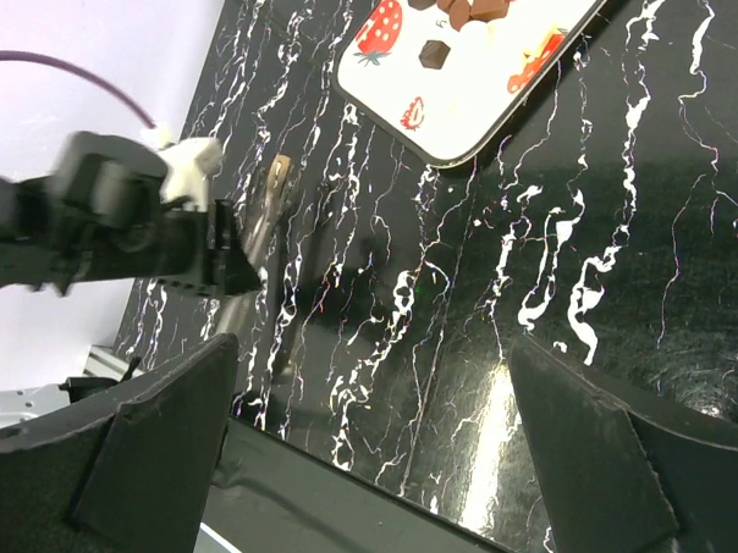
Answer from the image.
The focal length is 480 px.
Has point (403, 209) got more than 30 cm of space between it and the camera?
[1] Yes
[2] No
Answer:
[1] Yes
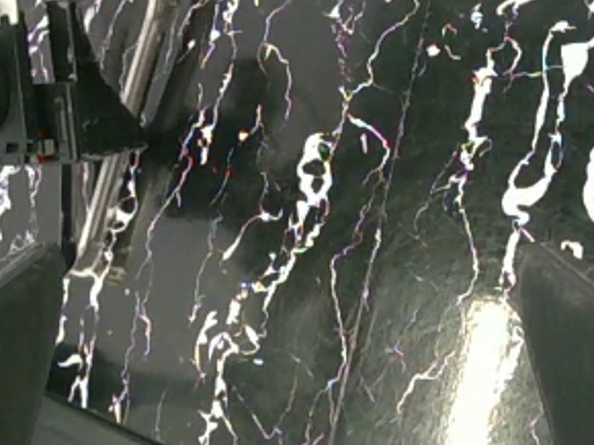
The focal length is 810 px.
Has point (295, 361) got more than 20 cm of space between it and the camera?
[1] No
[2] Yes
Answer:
[2] Yes
